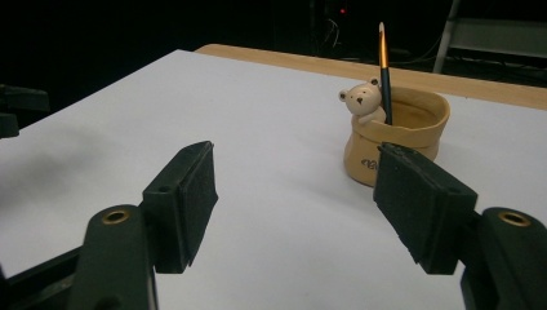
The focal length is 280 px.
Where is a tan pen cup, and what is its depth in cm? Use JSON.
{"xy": [421, 107], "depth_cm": 26.1}
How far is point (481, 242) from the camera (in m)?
0.062
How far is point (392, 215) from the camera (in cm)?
9.2
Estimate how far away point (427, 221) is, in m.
0.073
